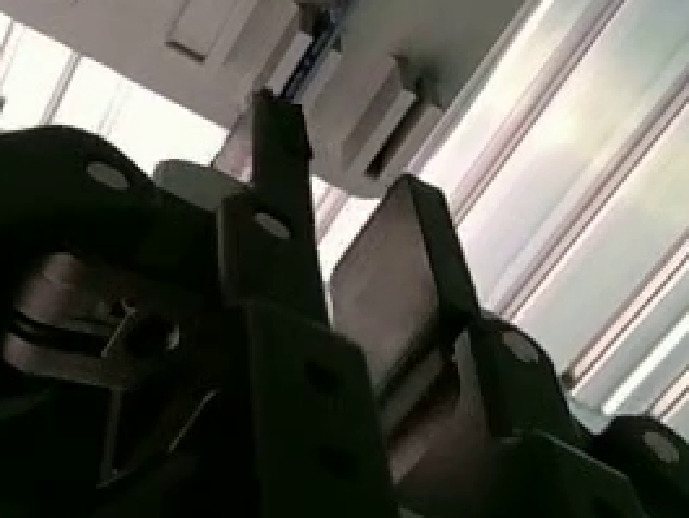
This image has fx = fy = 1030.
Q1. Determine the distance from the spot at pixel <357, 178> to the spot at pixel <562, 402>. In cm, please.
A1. My estimate is 21.2 centimeters.

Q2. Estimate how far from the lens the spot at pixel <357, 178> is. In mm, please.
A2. It's roughly 329 millimeters from the lens.

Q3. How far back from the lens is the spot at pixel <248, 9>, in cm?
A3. The depth is 30.8 centimeters.

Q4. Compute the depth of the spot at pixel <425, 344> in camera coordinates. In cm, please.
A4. Close to 13.5 centimeters.

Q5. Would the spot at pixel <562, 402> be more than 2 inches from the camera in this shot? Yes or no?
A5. Yes.

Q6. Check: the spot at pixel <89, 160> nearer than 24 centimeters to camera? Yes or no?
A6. Yes.

